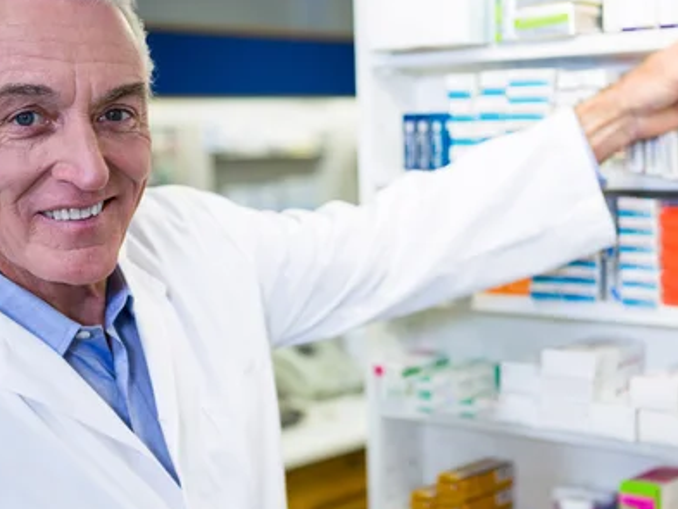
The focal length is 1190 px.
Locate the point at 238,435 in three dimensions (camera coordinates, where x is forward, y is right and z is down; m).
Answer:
(2.13, -0.18, 0.32)

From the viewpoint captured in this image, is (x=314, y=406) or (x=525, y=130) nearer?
(x=525, y=130)

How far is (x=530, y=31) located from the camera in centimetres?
252

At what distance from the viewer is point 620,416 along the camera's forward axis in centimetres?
247

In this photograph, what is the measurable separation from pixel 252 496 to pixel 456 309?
38.4 inches

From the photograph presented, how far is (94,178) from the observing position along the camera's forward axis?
179 centimetres

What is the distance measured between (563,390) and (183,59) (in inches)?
102

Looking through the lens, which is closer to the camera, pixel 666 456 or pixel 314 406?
pixel 666 456

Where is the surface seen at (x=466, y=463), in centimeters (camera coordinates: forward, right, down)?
(305, 33, 54)

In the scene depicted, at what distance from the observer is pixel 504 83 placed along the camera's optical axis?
259 cm

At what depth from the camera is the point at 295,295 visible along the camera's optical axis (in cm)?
242

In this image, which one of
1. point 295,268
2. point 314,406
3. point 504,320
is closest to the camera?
point 295,268

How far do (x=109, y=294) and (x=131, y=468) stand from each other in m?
0.34

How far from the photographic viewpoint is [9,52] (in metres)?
1.79

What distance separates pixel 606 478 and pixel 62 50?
1.66 meters

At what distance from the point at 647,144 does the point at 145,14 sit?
2.94 meters

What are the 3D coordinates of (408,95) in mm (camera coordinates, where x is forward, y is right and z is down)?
(2991, 173, -398)

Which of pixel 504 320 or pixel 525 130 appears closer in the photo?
pixel 525 130

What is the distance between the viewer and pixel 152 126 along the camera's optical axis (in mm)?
4932

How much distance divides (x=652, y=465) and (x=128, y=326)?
130cm

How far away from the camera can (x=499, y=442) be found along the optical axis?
118 inches

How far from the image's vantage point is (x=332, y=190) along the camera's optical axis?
19.0ft

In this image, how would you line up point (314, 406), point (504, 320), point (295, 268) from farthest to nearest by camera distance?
point (314, 406) > point (504, 320) > point (295, 268)
